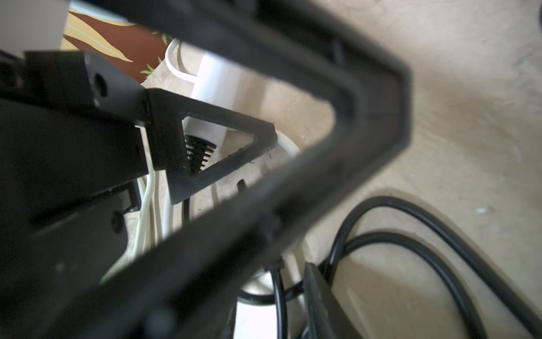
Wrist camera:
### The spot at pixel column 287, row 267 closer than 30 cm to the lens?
yes

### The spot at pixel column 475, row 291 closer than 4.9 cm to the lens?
no

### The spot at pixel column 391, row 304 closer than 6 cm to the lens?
no

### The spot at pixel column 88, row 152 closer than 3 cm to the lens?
no

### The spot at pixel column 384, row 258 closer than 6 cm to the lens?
no

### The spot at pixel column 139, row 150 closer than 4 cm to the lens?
no

